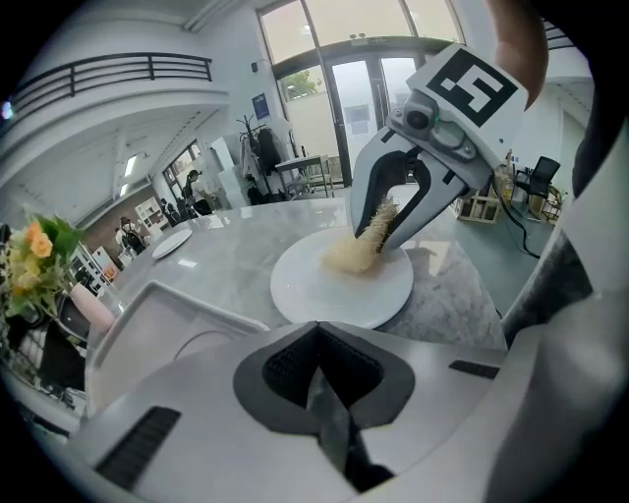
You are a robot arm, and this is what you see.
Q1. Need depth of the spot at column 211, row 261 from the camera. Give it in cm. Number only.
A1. 24.3

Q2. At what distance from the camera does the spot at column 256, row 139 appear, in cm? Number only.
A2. 203.7

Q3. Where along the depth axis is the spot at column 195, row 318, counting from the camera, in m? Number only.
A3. 0.128

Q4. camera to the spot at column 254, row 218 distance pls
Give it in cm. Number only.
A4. 36.8

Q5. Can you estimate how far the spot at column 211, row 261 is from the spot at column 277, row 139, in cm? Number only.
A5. 280.8

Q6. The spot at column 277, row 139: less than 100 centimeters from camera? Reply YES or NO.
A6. NO

